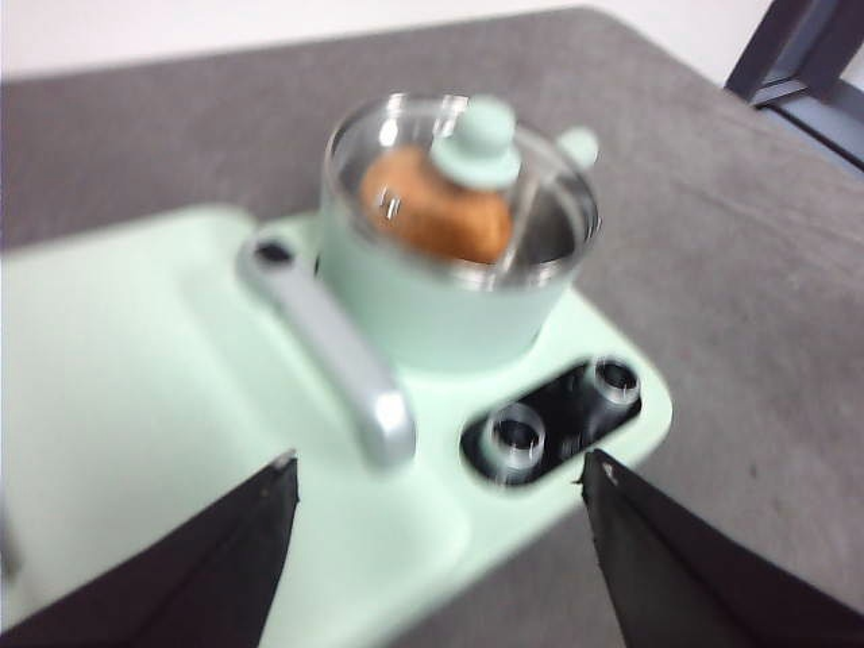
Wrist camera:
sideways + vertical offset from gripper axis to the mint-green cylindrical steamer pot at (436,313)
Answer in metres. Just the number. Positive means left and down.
[+0.004, +0.033]
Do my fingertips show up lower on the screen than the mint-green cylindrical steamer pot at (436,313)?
yes
